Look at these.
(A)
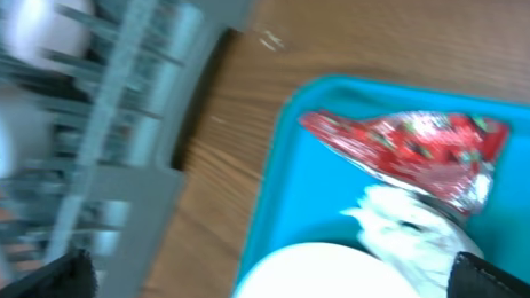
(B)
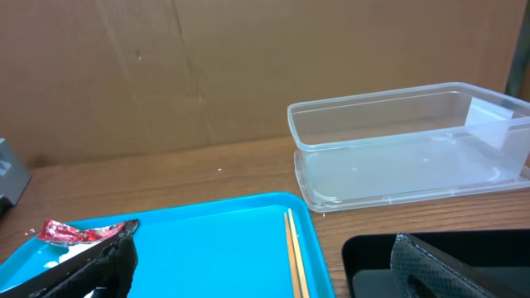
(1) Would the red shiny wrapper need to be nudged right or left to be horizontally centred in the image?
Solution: right
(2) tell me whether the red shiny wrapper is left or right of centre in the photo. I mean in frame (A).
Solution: right
